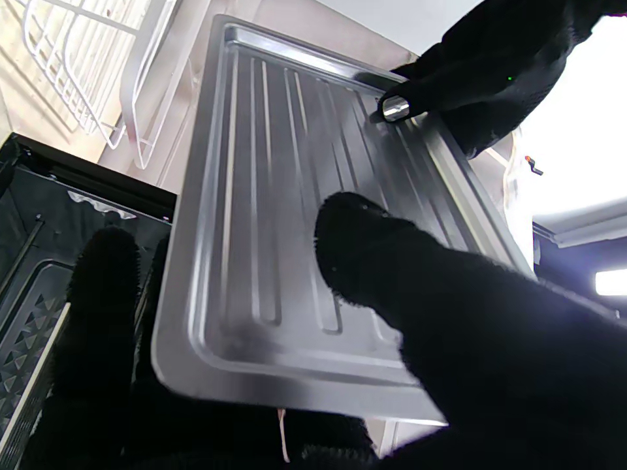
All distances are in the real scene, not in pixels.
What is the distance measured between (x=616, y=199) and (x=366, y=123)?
2.20m

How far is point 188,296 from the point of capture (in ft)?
0.33

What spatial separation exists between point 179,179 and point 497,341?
26.43 inches

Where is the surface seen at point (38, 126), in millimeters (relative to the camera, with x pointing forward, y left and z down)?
(312, 268, -107)

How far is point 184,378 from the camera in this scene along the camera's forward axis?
86 mm

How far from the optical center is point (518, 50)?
22.9cm

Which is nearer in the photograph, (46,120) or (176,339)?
(176,339)

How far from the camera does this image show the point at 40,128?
31.6 centimetres

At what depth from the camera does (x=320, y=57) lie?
253 mm

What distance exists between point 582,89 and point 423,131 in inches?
55.18

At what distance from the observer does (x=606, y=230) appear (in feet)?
6.89

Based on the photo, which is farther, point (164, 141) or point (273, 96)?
point (164, 141)

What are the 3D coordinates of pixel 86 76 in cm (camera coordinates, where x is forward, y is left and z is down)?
(37.8, 26.2, -18.4)

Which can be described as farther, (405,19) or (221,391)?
(405,19)

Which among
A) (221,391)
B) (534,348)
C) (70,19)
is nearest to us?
(534,348)

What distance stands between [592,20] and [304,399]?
27.1 cm

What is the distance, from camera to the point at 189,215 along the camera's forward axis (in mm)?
115

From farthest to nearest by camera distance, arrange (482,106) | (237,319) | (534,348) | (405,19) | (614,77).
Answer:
1. (614,77)
2. (405,19)
3. (482,106)
4. (237,319)
5. (534,348)

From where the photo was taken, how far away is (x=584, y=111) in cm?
141.1

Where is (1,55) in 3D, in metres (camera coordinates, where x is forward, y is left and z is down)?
(0.223, 0.223, -0.129)

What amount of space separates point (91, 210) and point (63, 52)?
16.2 centimetres

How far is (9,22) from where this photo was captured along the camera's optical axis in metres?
0.22

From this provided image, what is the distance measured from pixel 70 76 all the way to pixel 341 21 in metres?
0.76
